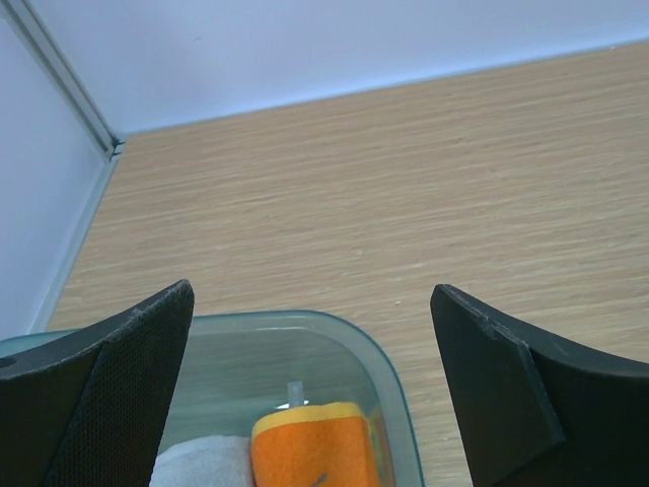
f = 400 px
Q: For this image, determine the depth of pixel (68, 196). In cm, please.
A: From the lens, pixel (68, 196) is about 55.8 cm away.
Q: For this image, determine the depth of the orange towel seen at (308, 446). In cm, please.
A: From the lens, the orange towel seen at (308, 446) is about 23.8 cm away.
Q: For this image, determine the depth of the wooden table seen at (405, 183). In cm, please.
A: From the lens, the wooden table seen at (405, 183) is about 47.2 cm away.
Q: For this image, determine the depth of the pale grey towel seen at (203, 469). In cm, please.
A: From the lens, the pale grey towel seen at (203, 469) is about 23.9 cm away.
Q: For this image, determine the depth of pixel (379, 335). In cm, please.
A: From the lens, pixel (379, 335) is about 35.0 cm away.
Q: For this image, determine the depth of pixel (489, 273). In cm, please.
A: From the lens, pixel (489, 273) is about 37.4 cm away.
